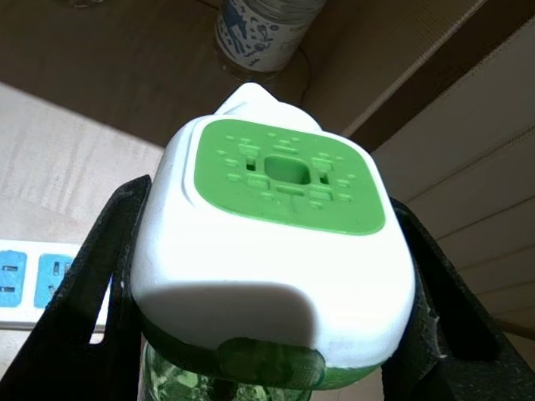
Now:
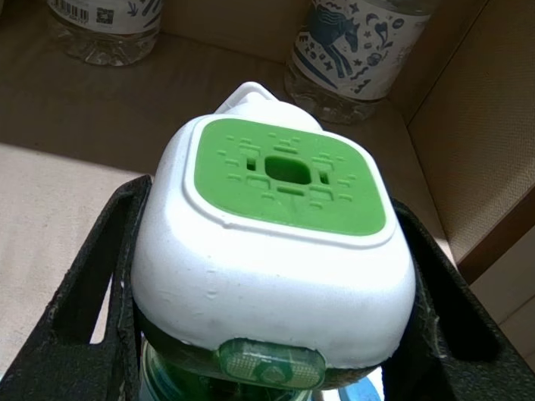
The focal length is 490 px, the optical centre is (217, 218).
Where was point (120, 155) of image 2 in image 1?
[57, 93]
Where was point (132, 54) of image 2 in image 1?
[90, 1]
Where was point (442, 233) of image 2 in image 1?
hidden
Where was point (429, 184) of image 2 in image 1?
hidden
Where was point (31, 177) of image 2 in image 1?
out of view
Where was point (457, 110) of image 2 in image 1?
[322, 96]
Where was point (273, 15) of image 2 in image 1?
out of view
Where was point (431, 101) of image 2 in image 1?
[322, 76]
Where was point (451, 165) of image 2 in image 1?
hidden
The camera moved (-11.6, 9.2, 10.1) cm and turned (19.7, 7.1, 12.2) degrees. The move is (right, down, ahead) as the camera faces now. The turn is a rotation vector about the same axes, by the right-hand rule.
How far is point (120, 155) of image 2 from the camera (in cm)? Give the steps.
Same point in image 1: (57, 93)
Lens distortion: small
With the camera's turn undone = (57, 93) rotated by (-19.7, -7.1, -12.2) degrees = (-16, 306)
Shift in y = 306 − 155 = 151 px
Pixels from centre = 306 − 218 = 88 px
Depth = (focal length × move down − pixels from centre × move ahead) / shift = (490 × 9.2 − 88 × 10.1) / 151 = (4508 − 888.8) / 151 = 3619.2 / 151 = 24.0 cm
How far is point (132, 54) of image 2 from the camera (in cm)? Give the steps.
Same point in image 1: (90, 1)
Lens distortion: small
With the camera's turn undone = (90, 1) rotated by (-19.7, -7.1, -12.2) degrees = (11, 212)
Shift in y = 212 − 54 = 158 px
Pixels from centre = 212 − 218 = -6 px
Depth = (focal length × move down − pixels from centre × move ahead) / shift = (490 × 9.2 − (-6) × 10.1) / 158 = (4508 − (-60.6)) / 158 = 4568.6 / 158 = 28.9 cm
